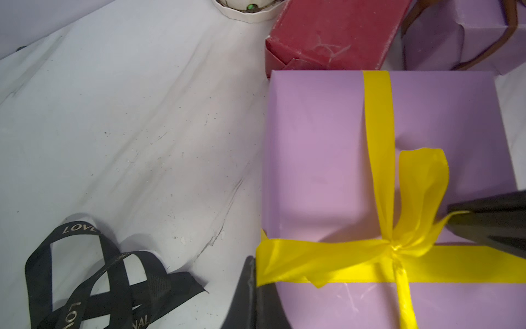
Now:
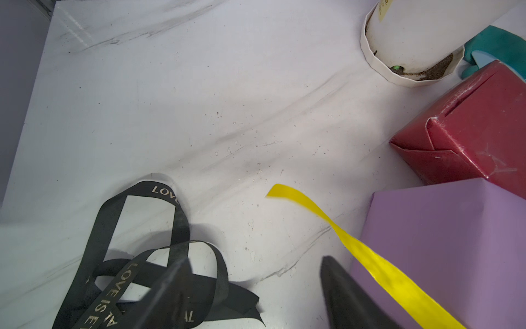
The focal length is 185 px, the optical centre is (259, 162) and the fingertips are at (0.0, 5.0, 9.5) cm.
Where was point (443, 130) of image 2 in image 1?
[279, 44]
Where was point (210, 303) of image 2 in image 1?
[151, 304]
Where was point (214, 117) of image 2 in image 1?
[103, 138]
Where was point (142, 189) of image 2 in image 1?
[55, 235]
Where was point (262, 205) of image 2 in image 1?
[175, 192]
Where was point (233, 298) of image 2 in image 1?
[175, 285]
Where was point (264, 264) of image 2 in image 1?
[195, 242]
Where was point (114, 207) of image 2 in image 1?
[39, 262]
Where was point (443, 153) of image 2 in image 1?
[291, 64]
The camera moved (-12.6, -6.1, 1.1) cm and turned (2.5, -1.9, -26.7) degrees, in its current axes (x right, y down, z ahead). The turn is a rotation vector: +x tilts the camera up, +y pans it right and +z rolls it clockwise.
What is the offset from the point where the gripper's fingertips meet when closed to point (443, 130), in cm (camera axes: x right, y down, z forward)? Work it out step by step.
Match in image 1: (279, 44)
Lens distortion: small
Without the rotation = (279, 44) rotated by (-2.5, 1.9, 26.7) degrees = (333, 76)
Disparity in x = 333 - 443 = -110 px
Pixels from centre = 333 - 259 = 74 px
Depth = (focal length * move right - pixels from centre * move ahead) / disparity = (185 * (-12.6) - 74 * 1.1) / (-110) = (-2331 - 81.4) / (-110) = -2412.4 / (-110) = 21.9 cm
Right of the camera ≈ 22.0 cm
Down from the camera ≈ -3.5 cm
From the fingertips = (right, down, depth) - fingertips = (22.0, -3.5, 21.9) - (0.0, 5.0, 9.5) = (22.0, -8.5, 12.4) cm
Between the fingers? no
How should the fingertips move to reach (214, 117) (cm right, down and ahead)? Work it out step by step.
Match in image 1: (103, 138)
Lens distortion: small
Without the rotation = (103, 138) rotated by (-2.5, 1.9, 26.7) degrees = (139, 83)
Disparity in x = 139 - 214 = -75 px
Pixels from centre = 139 - 259 = -120 px
Depth = (focal length * move right - pixels from centre * move ahead) / disparity = (185 * (-12.6) - (-120) * 1.1) / (-75) = (-2331 - (-132)) / (-75) = -2199 / (-75) = 29.3 cm
Right of the camera ≈ -7.1 cm
Down from the camera ≈ -6.6 cm
From the fingertips = (right, down, depth) - fingertips = (-7.1, -6.6, 29.3) - (0.0, 5.0, 9.5) = (-7.1, -11.6, 19.8) cm
Between the fingers? no
